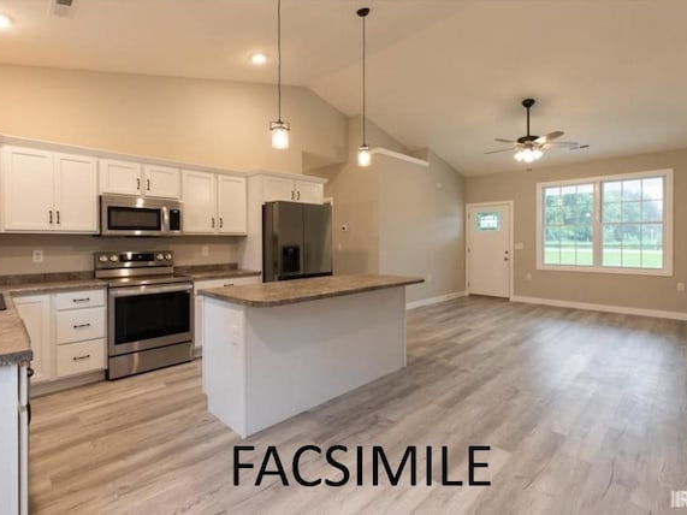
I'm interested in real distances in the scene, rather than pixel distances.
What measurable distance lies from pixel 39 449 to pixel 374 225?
4.95 meters

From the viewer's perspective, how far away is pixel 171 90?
4285 millimetres

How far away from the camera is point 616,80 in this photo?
4434mm

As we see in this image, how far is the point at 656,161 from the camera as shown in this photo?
602 centimetres

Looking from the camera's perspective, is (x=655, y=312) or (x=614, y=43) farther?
(x=655, y=312)

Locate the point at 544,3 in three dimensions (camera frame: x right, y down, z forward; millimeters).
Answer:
(1968, -2488, 3599)

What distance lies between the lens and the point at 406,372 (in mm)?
3585

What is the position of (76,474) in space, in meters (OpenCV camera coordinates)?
(-1.46, 1.19, 2.05)

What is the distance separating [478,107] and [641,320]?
4195mm

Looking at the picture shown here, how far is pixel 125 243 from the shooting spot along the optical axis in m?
3.99

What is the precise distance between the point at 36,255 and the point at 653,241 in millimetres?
8455

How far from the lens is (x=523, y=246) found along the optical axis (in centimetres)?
752

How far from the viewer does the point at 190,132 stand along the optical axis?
14.7 feet

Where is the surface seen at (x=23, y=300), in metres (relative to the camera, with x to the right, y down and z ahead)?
(-2.50, 0.33, 2.94)

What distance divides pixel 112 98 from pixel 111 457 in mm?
3440

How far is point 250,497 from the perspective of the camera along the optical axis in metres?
1.88

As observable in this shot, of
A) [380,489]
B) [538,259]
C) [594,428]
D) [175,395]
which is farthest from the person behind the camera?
[538,259]

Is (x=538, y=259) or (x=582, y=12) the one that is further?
(x=538, y=259)

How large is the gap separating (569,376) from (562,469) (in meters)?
1.67

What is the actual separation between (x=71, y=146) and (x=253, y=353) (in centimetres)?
261

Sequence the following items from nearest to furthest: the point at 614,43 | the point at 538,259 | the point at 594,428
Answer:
the point at 594,428 → the point at 614,43 → the point at 538,259

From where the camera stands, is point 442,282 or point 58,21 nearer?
point 58,21

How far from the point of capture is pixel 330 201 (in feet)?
22.7
